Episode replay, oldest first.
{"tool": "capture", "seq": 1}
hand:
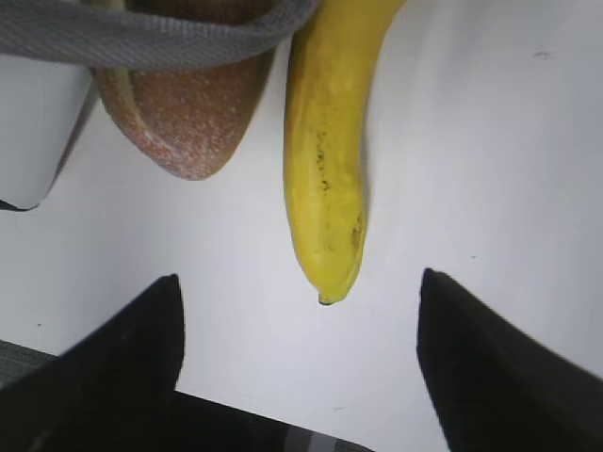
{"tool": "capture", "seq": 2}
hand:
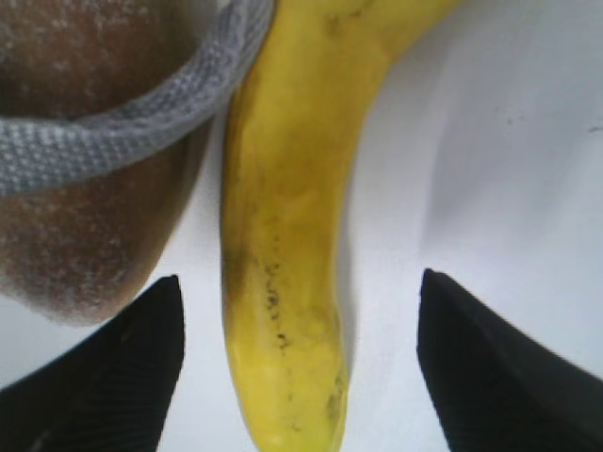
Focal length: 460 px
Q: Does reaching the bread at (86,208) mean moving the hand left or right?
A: left
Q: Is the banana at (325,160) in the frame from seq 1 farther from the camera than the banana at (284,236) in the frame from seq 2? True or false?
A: true
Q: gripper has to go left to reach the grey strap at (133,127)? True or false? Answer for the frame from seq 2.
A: true
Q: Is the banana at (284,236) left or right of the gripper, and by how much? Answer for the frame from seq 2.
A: left: 0.004 m
